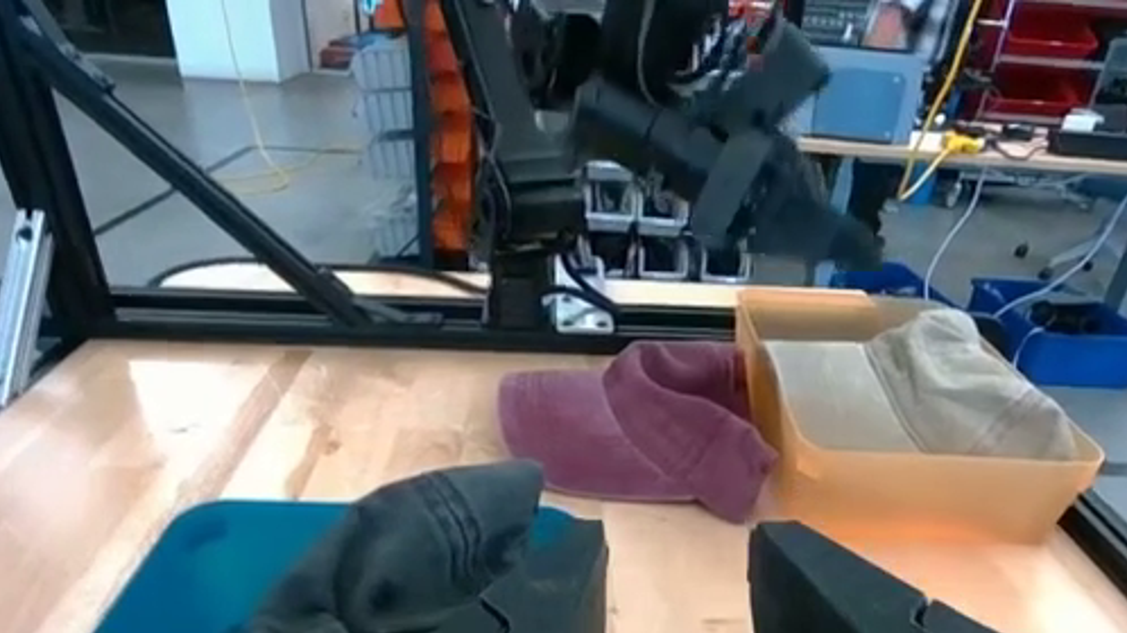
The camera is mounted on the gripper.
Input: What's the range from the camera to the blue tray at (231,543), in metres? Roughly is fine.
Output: That's 0.34 metres.
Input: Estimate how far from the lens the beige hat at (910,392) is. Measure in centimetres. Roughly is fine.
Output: The camera is 50 centimetres from the beige hat at (910,392).
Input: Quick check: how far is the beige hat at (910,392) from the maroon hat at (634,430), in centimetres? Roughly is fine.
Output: Somewhere around 19 centimetres.
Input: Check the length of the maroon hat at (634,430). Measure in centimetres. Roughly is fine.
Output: Best guess, 17 centimetres.
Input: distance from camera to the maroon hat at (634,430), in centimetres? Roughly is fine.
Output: Its depth is about 48 centimetres.
